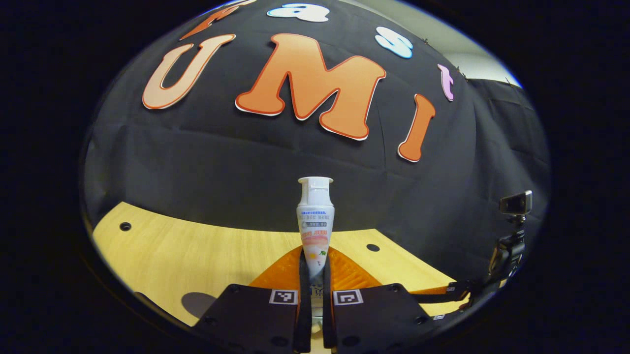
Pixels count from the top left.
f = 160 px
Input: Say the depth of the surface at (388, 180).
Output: 530 mm
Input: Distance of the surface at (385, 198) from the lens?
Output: 568 mm
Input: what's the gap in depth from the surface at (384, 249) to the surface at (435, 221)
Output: 158 mm
